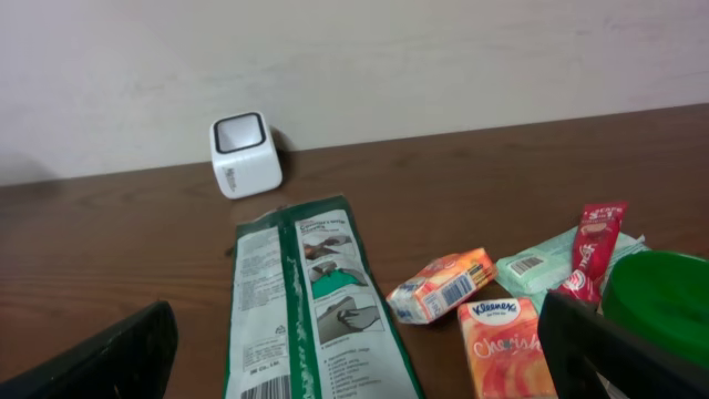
Is the red packet at pixel (599, 227) left or right of the robot hand?

Right.

Relative to the gripper, how far over to the left or right is the barcode at pixel (459, 288), in cm?

7.8 cm to the right.

How far should the hand move laterally to line up with the pale green packet at pixel (533, 272), in cm?

14.6 cm to the right.

